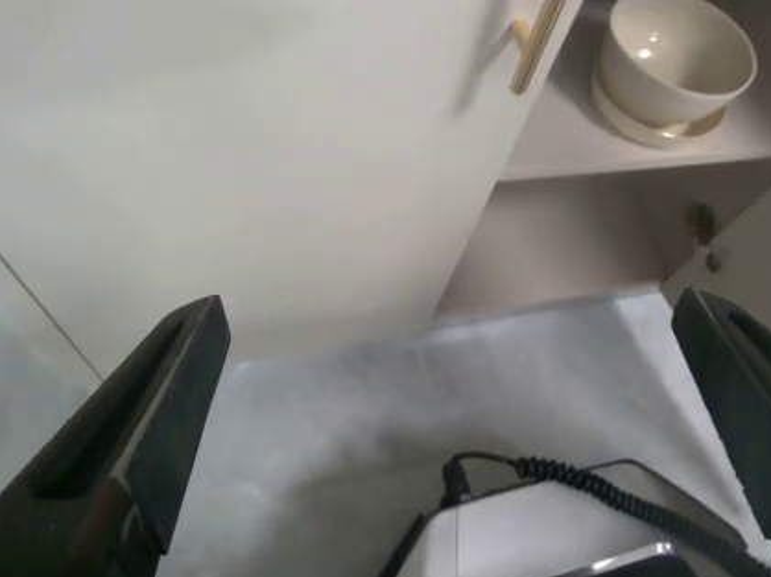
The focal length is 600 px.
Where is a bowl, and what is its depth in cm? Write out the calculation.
Position in the image: (674, 59)
Edges: (600, 63), (757, 63)
Size in the image = 757 - 600 = 157 px
Actual size ~ 15.3 cm
Distance from the camera = focal length * actual size / size in the image = 600 * 15.3 / 157 = 58.5 cm
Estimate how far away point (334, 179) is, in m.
0.446
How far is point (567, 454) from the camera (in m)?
0.881
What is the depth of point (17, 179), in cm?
36.1
